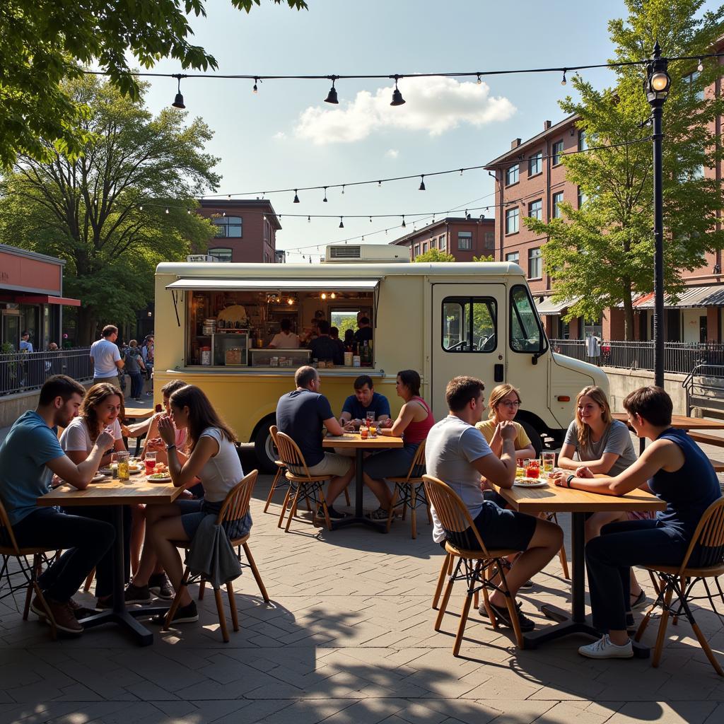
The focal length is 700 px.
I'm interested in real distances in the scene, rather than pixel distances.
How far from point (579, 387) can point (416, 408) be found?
10.7 ft

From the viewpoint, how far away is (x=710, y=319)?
80.2 feet

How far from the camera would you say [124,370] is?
19.9m

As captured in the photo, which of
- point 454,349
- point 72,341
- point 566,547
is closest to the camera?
point 566,547

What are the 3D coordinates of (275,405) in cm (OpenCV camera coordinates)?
(-120, 60, 966)

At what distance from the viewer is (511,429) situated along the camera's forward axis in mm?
4859

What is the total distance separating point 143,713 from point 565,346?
967 inches

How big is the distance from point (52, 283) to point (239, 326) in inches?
687

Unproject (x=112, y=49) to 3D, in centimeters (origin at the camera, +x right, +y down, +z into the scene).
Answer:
(-266, -334, 744)

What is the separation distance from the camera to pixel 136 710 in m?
3.49

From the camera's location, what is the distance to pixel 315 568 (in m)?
5.84

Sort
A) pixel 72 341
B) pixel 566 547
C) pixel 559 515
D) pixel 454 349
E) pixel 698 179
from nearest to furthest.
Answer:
pixel 566 547
pixel 559 515
pixel 454 349
pixel 698 179
pixel 72 341

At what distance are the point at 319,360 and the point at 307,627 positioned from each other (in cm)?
586

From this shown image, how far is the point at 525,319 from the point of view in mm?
9586

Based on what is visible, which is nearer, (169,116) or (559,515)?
(559,515)

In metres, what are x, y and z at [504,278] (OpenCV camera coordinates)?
(1.97, -1.16, 9.62)

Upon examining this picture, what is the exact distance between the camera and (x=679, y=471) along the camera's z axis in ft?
13.2

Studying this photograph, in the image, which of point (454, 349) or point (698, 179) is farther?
point (698, 179)

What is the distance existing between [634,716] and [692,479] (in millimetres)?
1340

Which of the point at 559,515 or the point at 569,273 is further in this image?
the point at 569,273

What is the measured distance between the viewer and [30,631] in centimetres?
453

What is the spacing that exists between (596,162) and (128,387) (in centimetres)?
1684

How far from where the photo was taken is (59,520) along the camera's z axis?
14.4 feet
